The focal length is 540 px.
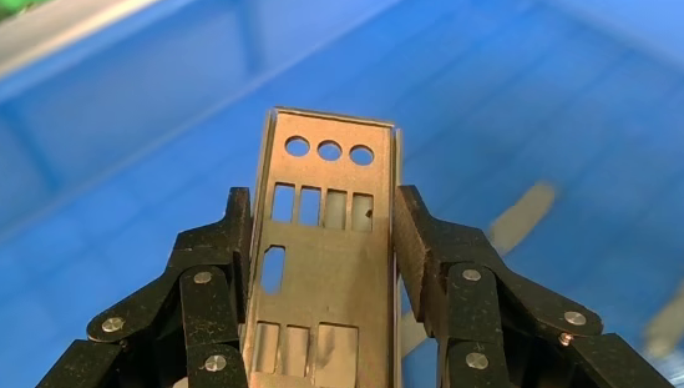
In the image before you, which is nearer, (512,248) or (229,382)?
(229,382)

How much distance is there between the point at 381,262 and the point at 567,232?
0.459ft

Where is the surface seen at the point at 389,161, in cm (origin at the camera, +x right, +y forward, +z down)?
(1.6, 18.7, -1.1)

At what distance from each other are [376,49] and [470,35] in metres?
0.061

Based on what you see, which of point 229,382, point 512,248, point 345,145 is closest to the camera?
point 229,382

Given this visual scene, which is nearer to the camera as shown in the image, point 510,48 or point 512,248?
point 512,248

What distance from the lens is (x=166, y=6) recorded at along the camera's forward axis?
25.9cm

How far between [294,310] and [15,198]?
0.180m

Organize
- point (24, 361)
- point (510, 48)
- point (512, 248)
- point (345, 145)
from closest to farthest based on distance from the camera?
point (345, 145) → point (24, 361) → point (512, 248) → point (510, 48)

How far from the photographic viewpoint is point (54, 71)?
0.233 m

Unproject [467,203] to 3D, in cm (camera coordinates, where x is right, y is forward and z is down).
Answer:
(6.2, 28.1, 0.5)

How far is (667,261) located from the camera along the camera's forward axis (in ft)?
0.865

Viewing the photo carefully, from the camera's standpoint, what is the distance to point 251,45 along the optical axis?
307 millimetres

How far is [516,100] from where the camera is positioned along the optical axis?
324 mm

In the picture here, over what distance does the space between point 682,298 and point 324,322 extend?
181mm

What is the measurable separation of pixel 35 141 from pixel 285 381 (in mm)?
180

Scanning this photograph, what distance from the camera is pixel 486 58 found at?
0.345 meters

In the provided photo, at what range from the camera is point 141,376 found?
0.106 meters

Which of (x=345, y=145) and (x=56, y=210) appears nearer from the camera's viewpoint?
(x=345, y=145)

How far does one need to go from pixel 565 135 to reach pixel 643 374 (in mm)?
231

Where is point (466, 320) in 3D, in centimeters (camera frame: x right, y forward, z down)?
(2.4, 10.9, 2.5)

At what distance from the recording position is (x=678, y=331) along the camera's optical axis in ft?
0.800

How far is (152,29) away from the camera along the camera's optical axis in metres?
0.257
